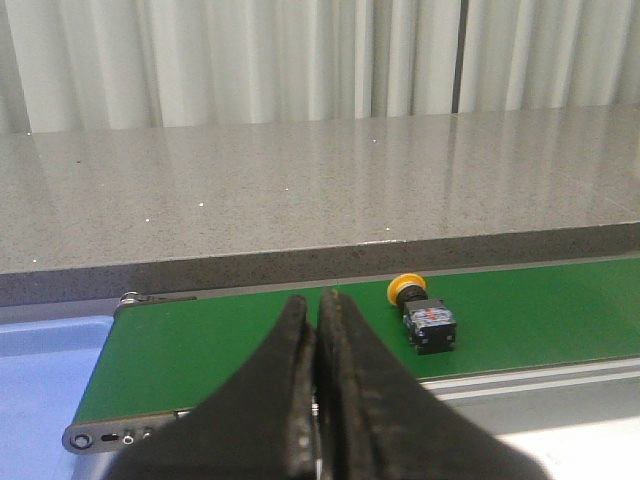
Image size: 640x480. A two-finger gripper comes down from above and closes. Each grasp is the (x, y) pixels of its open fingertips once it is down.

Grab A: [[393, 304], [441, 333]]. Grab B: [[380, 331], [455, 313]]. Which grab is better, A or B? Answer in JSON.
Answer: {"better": "B", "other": "too_narrow"}

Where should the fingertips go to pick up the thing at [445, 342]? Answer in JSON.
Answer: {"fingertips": [[377, 315], [462, 319]]}

